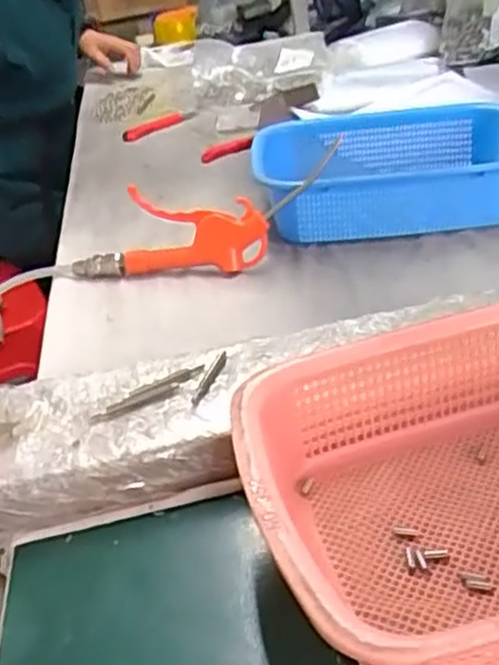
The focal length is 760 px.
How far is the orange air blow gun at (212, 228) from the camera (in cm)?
72.4
